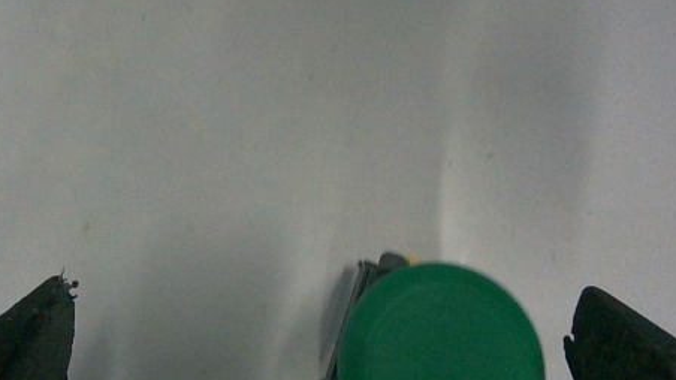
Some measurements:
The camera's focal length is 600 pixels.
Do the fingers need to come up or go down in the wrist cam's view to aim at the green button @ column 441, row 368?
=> down
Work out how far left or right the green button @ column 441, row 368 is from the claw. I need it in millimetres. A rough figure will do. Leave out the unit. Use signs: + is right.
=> +23
